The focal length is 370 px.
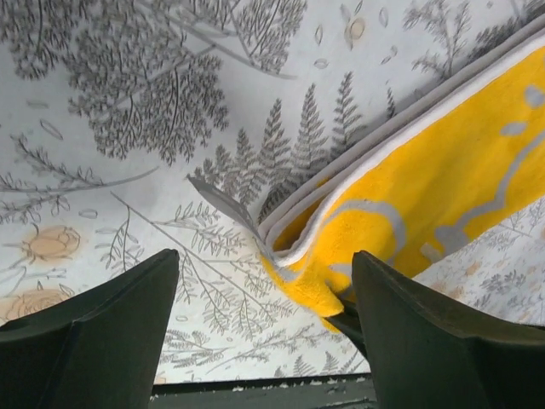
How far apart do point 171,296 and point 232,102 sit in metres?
0.083

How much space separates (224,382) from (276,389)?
2.57 inches

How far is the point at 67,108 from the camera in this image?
0.425ft

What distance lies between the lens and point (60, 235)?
155 millimetres

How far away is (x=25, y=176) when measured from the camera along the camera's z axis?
13.6 cm

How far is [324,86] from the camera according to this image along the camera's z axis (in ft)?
0.559

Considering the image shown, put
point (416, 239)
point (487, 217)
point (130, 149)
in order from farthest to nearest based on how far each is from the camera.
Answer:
1. point (487, 217)
2. point (416, 239)
3. point (130, 149)

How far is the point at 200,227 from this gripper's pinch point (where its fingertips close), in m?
0.049

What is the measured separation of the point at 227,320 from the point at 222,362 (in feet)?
0.152

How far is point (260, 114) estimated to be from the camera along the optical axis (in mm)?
164

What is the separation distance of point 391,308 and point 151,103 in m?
0.112

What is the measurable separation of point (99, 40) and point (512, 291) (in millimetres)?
508

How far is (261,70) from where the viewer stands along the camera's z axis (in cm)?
15.3

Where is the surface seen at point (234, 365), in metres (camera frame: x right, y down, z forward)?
(-0.028, 0.120, 0.270)

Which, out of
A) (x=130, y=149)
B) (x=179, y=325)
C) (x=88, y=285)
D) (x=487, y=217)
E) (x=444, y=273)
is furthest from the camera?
(x=444, y=273)

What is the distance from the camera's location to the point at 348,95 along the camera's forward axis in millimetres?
179

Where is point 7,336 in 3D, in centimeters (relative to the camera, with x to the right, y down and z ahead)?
(-4.5, 2.2, 6.1)

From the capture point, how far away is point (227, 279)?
215 millimetres

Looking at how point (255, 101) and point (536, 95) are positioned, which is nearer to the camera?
point (255, 101)

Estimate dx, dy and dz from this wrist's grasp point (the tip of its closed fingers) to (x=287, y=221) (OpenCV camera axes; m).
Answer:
(0.011, -0.012, 0.049)

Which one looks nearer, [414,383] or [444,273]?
[414,383]

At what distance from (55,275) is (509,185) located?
30.0 cm

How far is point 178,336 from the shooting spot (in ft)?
0.735

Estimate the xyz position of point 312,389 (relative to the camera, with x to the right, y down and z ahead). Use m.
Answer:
(0.039, 0.180, 0.354)

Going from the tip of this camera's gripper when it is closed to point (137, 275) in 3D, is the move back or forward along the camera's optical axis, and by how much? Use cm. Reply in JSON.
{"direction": "back", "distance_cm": 3.9}

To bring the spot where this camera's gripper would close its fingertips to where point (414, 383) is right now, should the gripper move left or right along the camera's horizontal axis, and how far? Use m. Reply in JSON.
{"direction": "right", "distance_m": 0.037}

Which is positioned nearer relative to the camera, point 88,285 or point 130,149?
point 130,149
